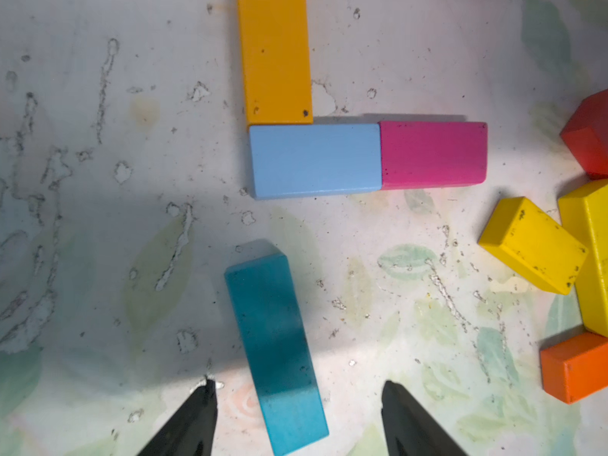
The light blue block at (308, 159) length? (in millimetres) 57
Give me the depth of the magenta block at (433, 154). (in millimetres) 123
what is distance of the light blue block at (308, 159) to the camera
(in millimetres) 111
